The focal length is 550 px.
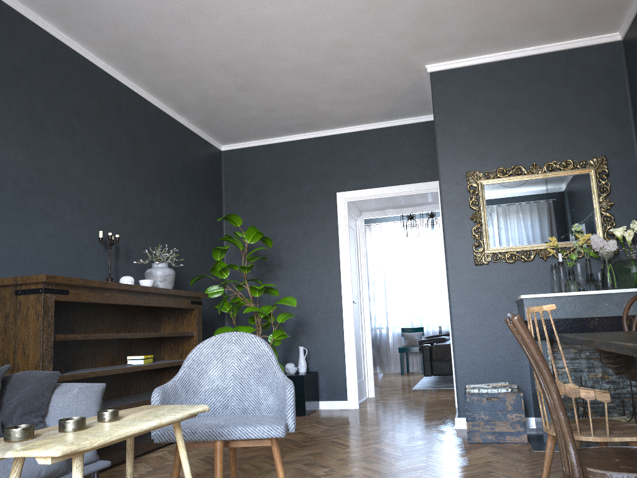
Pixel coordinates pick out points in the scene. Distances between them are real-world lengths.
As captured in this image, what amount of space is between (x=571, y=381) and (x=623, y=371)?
54 centimetres

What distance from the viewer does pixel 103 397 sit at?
4012mm

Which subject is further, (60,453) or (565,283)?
(565,283)

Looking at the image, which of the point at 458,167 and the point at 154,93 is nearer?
the point at 458,167

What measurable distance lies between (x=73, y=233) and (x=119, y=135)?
104 cm

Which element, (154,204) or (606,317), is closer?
(606,317)

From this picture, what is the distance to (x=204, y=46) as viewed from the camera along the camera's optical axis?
4.24m

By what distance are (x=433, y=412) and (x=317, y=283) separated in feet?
5.80

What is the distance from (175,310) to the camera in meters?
4.81

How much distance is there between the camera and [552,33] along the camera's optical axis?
429 centimetres

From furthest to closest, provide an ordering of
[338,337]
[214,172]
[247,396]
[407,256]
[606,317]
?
1. [407,256]
2. [214,172]
3. [338,337]
4. [606,317]
5. [247,396]

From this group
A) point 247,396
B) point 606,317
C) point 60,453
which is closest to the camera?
point 60,453

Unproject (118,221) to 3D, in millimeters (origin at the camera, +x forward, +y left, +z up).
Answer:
(4442, 1611, 209)

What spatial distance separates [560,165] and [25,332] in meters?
3.90

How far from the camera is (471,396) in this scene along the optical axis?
375 centimetres

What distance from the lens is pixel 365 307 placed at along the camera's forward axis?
6.68 metres

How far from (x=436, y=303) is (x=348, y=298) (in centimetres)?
465

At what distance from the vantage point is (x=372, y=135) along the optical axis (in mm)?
6000

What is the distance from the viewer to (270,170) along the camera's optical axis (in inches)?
247

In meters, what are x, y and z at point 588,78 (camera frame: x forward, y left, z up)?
(4.38, -2.15, 1.34)

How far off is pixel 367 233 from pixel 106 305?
694 cm

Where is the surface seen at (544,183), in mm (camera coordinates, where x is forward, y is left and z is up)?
(4343, -1776, 503)

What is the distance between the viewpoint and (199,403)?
2.69m
